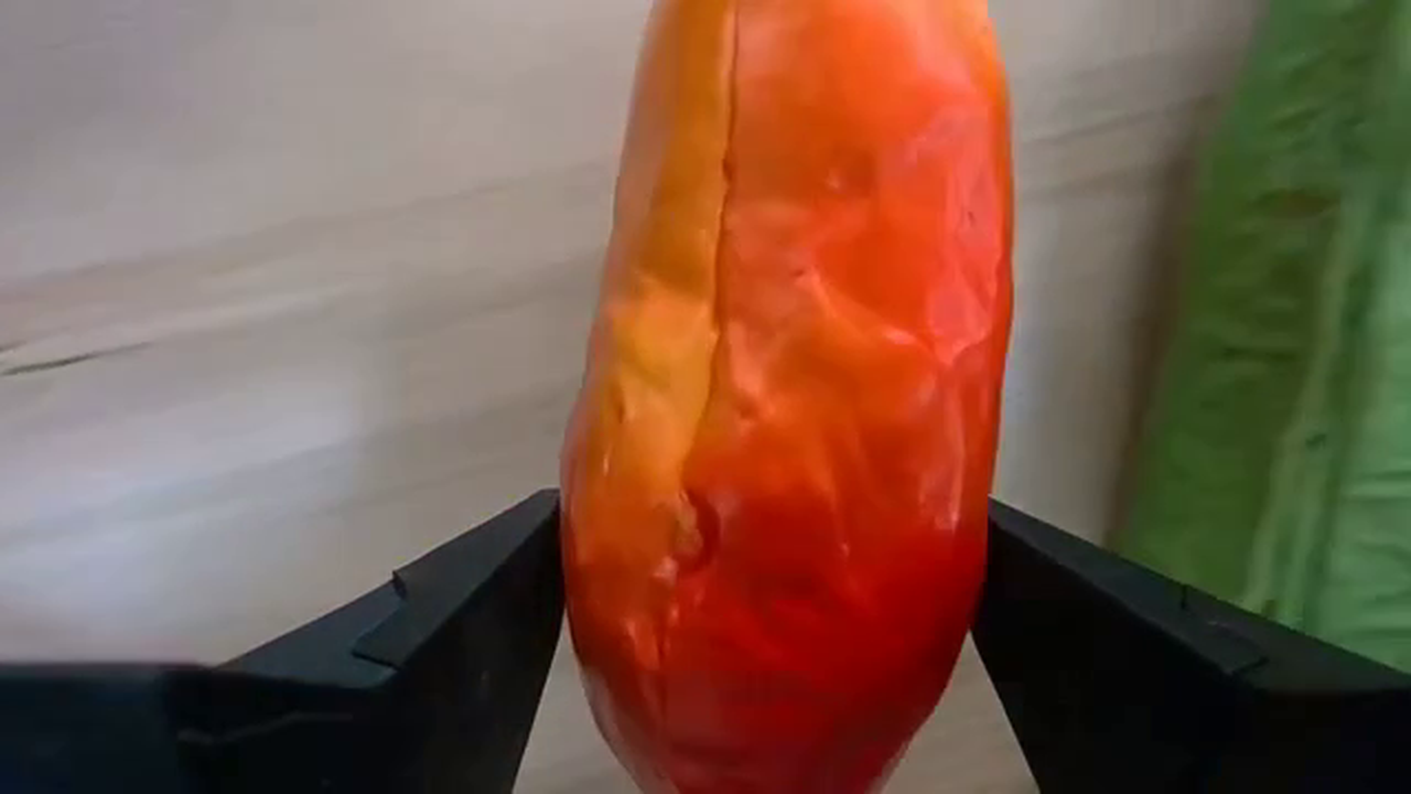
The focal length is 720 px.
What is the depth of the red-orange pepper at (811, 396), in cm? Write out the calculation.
Actual size ≈ 4.9 cm
Edges: (585, 373), (999, 416)
Size in the image = √((999 - 585)² + (416 - 373)²) = 416 px
Distance = focal length · actual size / size in the image = 720 · 4.9 / 416 = 8.5 cm
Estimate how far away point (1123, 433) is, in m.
0.14
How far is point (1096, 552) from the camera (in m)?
0.08
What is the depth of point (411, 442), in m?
0.13
